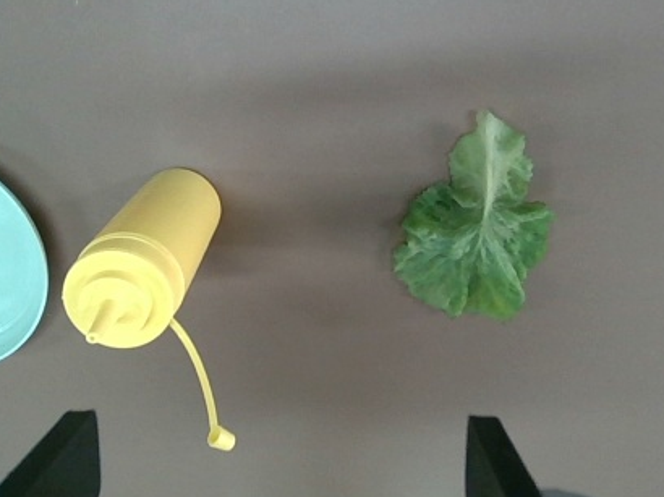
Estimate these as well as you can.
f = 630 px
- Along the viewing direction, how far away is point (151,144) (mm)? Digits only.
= 481
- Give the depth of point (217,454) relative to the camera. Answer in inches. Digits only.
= 23.5
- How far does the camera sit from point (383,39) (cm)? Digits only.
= 44.6
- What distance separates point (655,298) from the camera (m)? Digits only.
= 0.524
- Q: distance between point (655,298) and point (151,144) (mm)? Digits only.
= 429
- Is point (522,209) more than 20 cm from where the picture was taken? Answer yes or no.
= Yes.
